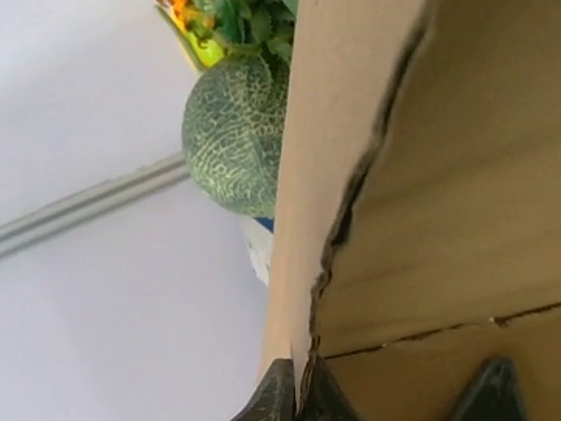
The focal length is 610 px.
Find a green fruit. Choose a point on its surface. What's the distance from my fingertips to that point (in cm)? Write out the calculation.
Where the fingertips would meet: at (303, 367), depth ~ 14.9 cm
Green fruit: at (236, 101), depth ~ 39.3 cm
Forward = object depth - fingertip depth = 39.3 - 14.9 = 24.4 cm
Right of the fingertips ~ -4.9 cm
Down from the fingertips ~ -13.9 cm
Total distance = sqrt(forward**2 + right**2 + down**2) = sqrt(24.4**2 + (-4.9)**2 + (-13.9)**2) = 28.5 cm
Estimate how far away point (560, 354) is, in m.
0.28
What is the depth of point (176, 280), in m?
0.82
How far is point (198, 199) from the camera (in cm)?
85.8
